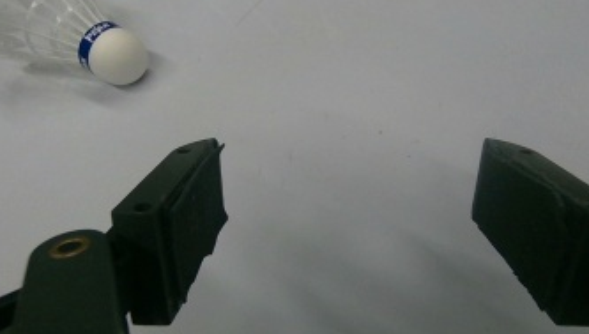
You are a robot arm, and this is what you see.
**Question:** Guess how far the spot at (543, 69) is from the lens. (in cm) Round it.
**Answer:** 15 cm

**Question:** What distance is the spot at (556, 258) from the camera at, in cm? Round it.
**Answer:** 7 cm

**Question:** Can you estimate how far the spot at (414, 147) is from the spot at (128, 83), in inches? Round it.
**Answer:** 5 in

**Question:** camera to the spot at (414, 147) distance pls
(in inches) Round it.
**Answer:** 6 in

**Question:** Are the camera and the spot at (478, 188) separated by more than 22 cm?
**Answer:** no

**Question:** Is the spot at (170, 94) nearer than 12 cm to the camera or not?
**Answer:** no

